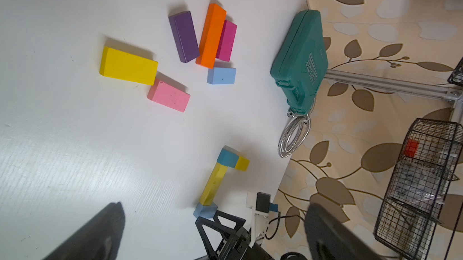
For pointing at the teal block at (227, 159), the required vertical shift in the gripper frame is down.
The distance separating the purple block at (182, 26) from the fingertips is 22 centimetres.
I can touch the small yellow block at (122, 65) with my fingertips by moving 10 centimetres left, 3 centimetres up and 15 centimetres forward.
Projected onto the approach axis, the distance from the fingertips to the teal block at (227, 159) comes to 26 centimetres.
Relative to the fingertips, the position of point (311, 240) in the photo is lower.
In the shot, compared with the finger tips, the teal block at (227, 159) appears higher.
